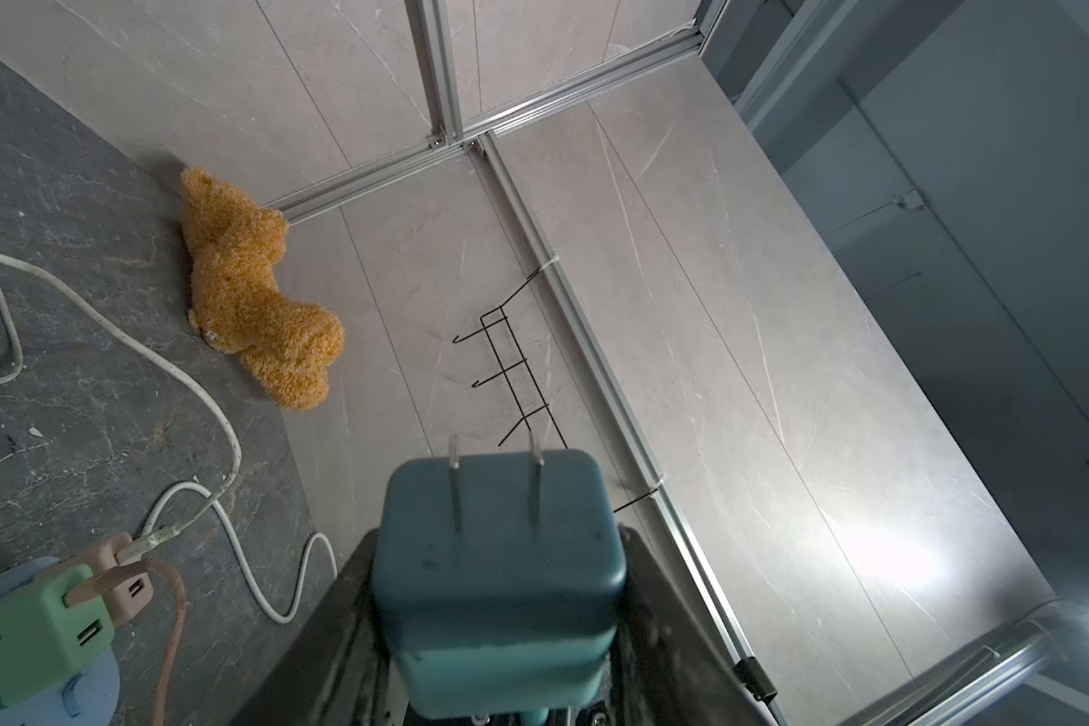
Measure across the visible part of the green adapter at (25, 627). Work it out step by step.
Actual size ≈ 4.2 cm
Endpoints: (8, 593), (54, 684)
Size in pixels = √((54 - 8)² + (684 - 593)²) = 102 px
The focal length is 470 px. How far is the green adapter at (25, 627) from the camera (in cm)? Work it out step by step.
Distance from the camera = focal length · actual size / size in pixels = 470 · 4.2 / 102 = 19.4 cm
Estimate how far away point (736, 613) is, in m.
0.664
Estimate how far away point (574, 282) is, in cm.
79.4
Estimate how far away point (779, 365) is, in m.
0.753
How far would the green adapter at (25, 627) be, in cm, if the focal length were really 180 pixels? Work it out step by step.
Distance from the camera = focal length · actual size / size in pixels = 180 · 4.2 / 102 = 7.4 cm
